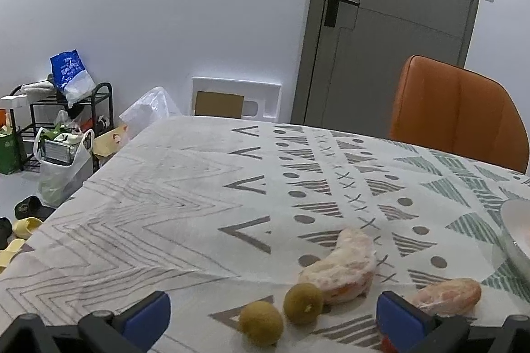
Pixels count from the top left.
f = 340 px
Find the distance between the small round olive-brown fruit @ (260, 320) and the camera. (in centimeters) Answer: Depth: 18.7 centimeters.
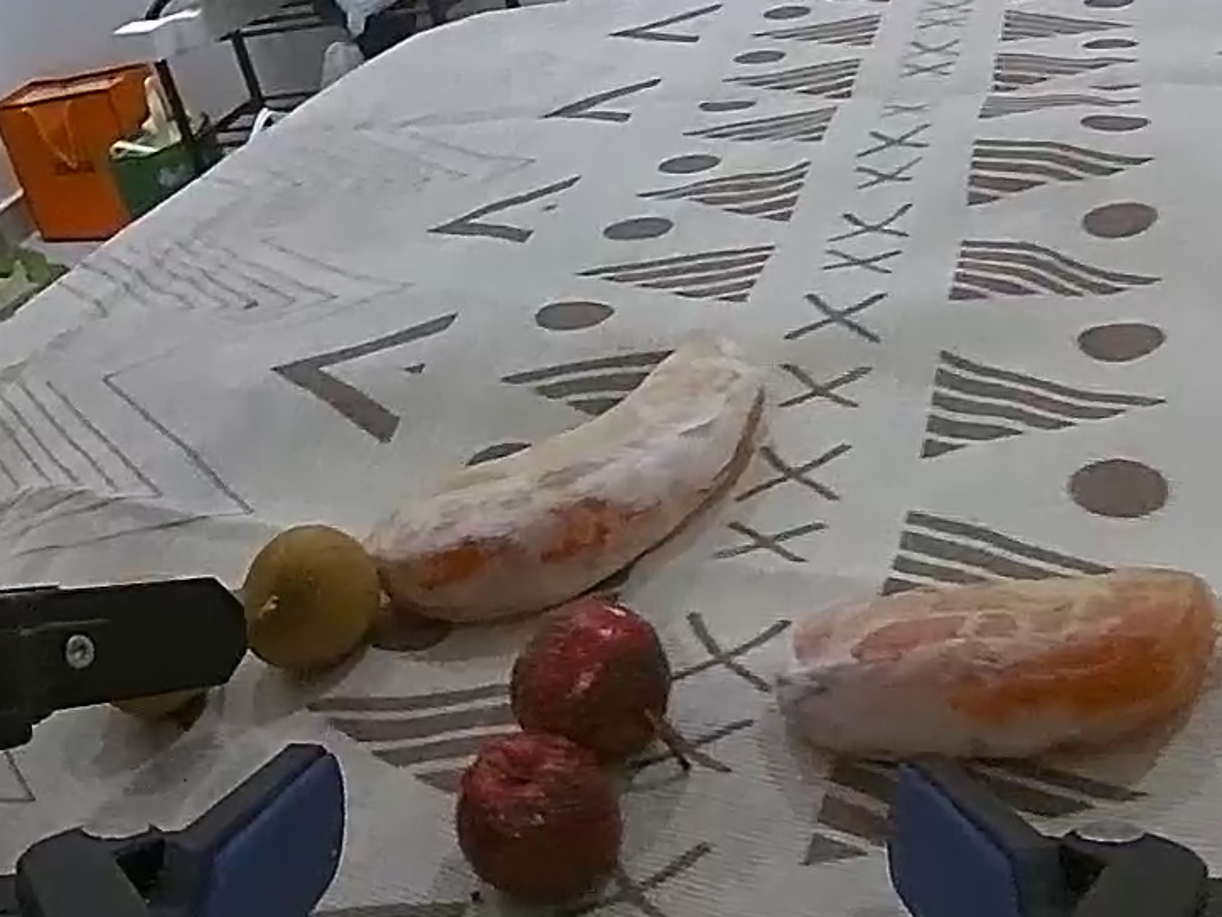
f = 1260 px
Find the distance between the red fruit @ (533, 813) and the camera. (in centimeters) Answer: Depth: 17.2 centimeters.
